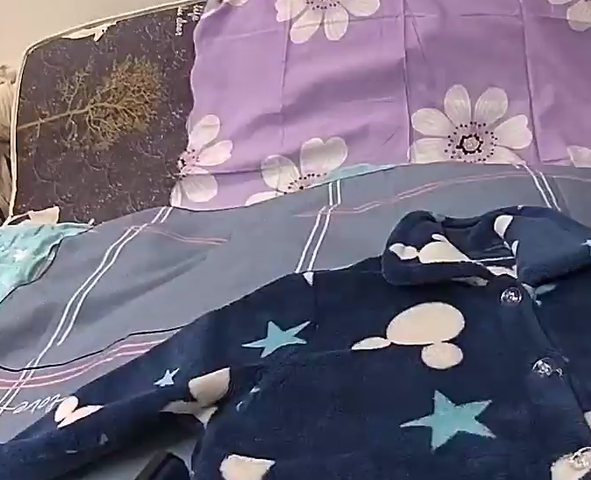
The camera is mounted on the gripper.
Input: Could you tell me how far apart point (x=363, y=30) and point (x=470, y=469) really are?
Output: Around 98.9cm
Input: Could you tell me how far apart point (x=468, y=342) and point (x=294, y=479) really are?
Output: Around 16.0cm
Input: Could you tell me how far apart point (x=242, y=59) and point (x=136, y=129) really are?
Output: Around 28.2cm
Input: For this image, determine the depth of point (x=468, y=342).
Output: Around 35.4cm
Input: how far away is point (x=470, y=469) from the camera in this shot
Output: Around 25.1cm
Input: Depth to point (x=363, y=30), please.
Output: Around 106.4cm
